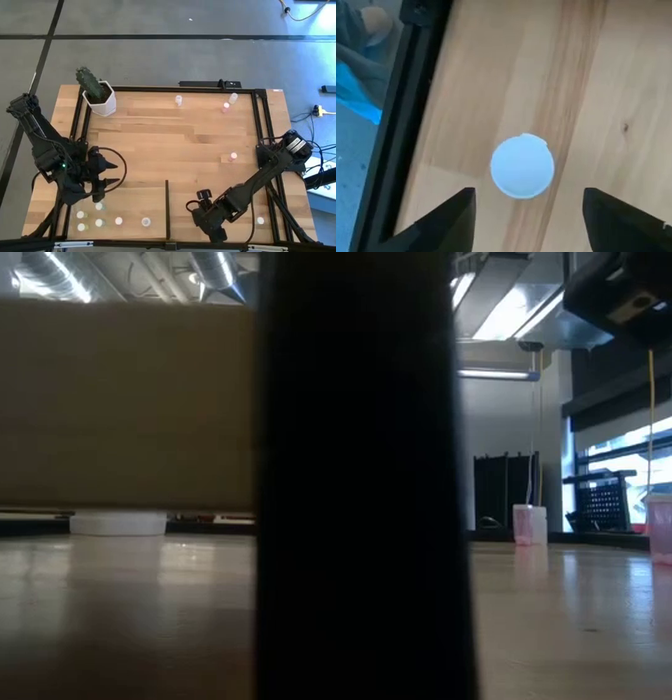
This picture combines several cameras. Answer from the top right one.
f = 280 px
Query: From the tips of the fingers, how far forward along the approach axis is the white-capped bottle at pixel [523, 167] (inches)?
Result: Roughly 0.3 inches.
